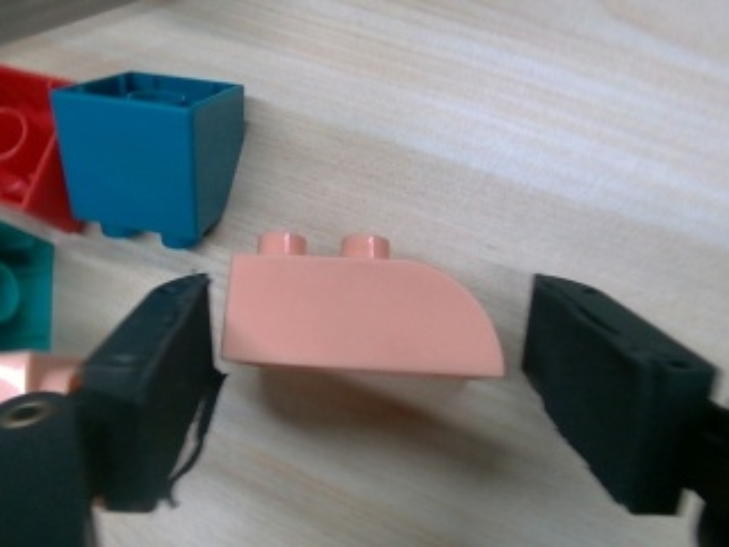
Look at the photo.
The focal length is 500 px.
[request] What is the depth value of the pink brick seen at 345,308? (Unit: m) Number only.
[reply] 0.079
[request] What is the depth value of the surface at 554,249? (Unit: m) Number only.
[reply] 0.120
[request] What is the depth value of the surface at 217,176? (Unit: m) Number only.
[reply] 0.114
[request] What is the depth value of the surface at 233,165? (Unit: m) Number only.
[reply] 0.124
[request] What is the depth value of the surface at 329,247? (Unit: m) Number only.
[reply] 0.121
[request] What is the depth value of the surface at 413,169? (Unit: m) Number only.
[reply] 0.125
